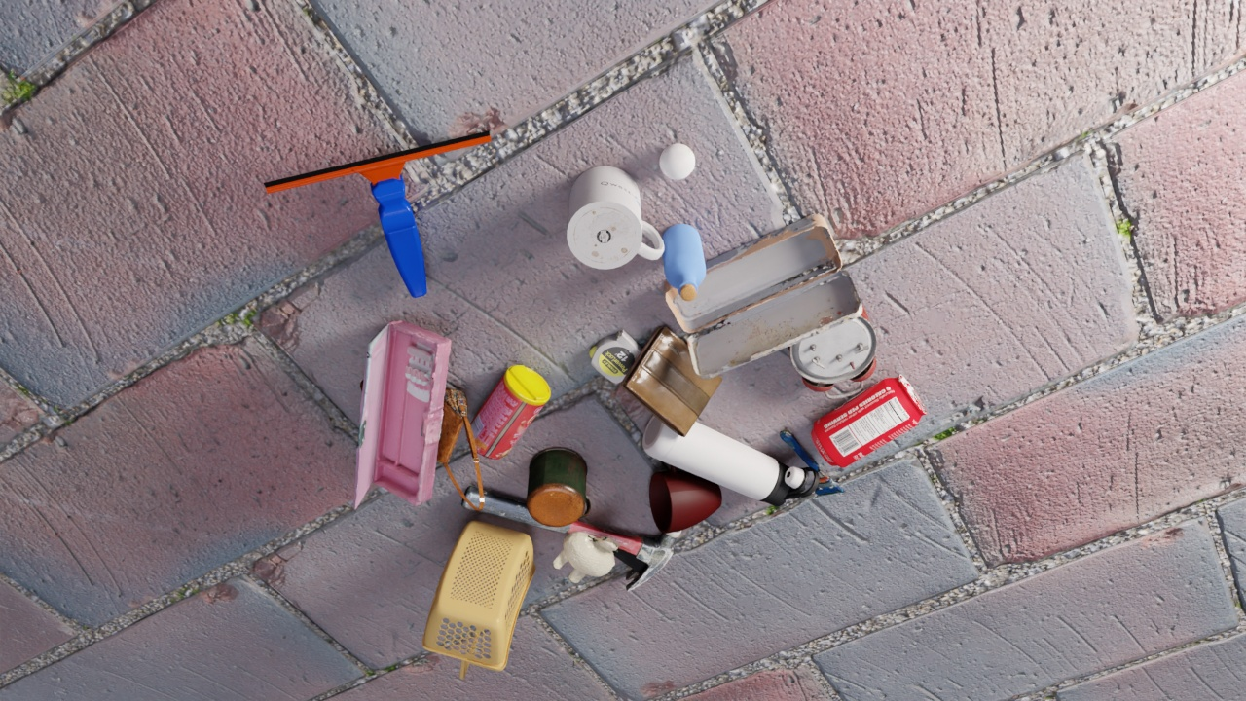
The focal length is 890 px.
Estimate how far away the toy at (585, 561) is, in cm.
131.0
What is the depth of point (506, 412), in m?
1.161
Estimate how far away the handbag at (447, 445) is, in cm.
115.2
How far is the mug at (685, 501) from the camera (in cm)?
127.8
